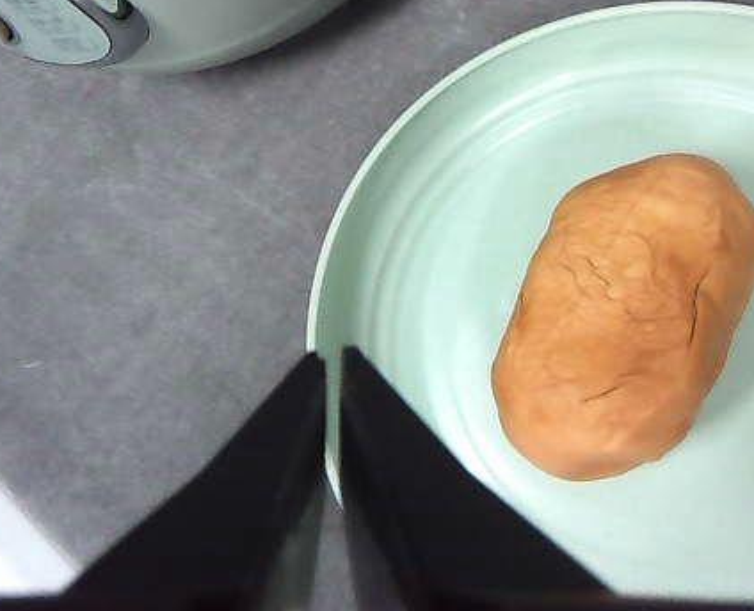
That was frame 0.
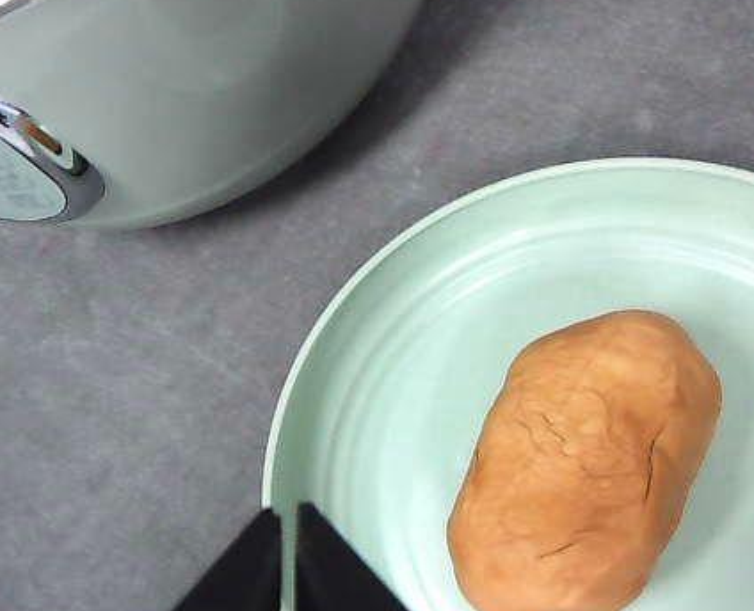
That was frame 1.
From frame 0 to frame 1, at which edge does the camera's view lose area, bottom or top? Bottom.
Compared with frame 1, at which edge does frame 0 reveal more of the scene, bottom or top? Bottom.
